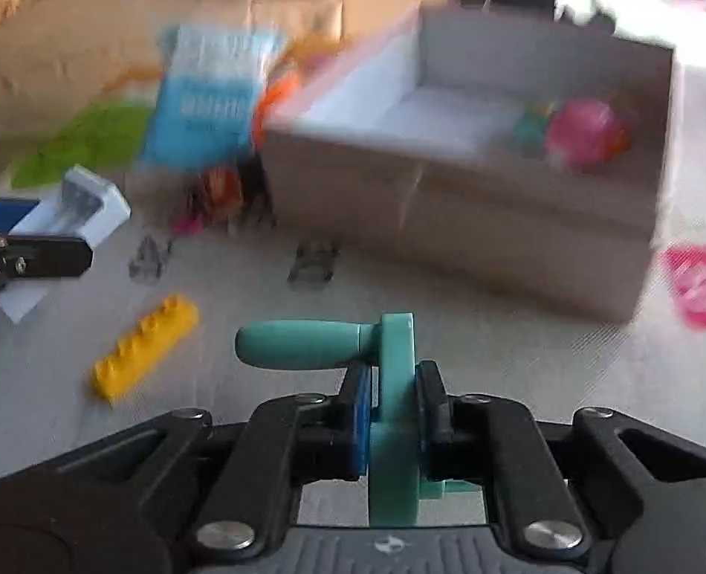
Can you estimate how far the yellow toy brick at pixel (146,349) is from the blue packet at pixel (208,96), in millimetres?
around 159 millimetres
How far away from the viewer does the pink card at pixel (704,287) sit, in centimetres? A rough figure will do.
around 24 centimetres
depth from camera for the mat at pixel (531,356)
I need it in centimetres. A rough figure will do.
around 23 centimetres
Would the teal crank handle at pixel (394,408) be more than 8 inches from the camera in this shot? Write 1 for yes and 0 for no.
0
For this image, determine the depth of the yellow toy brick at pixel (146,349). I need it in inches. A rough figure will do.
around 10 inches
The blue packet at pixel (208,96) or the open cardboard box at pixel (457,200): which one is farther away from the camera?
the blue packet
